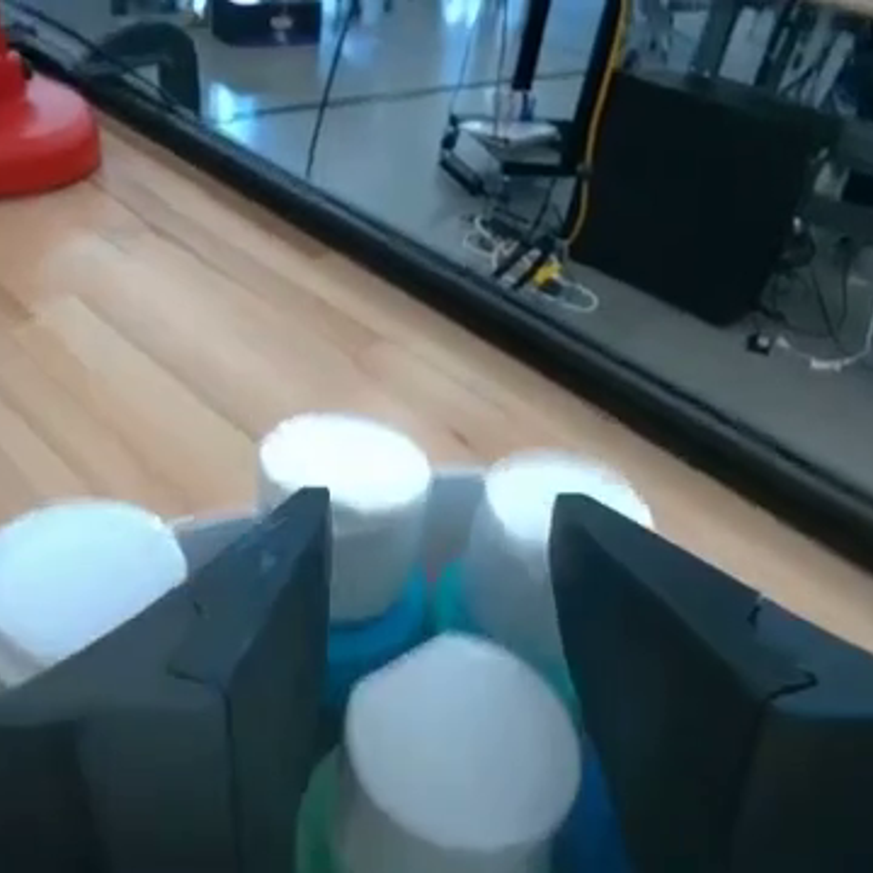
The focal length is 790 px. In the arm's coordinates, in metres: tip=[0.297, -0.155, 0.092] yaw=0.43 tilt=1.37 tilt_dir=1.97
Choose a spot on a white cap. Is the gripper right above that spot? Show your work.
White cap: pixel (447, 726)
Spot straight below the gripper: (442, 638)
Gap right in the picture ≈ -0.004 m
Gap up in the picture ≈ -0.027 m
Picture right, in the arm's axes = (cos(yaw), sin(yaw)) = (cos(0.43), sin(0.43)) = (0.909, 0.417)
Picture up, in the arm's axes = (-sin(yaw), cos(yaw)) = (-0.417, 0.909)
Move = gap right × picture right + gap up × picture up = -0.004 × (0.909, 0.417) + (-0.027) × (-0.417, 0.909) = (0.008, -0.026) m
Target = tip + move = (0.297, -0.155) + (0.008, -0.026) = (0.305, -0.181) m
Distance to move = √(0.008² + (-0.026)²) = 0.027 m
Lined up (within 0.02 m)? 0.027 ≥ 0.02, so no
